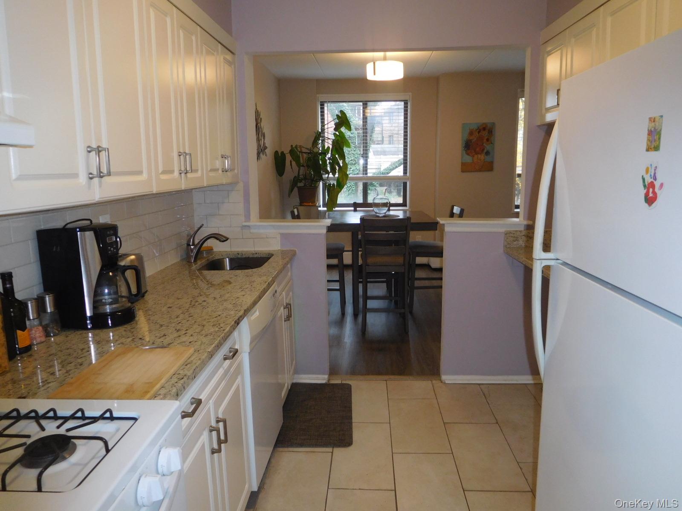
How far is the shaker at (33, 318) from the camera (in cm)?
154.4
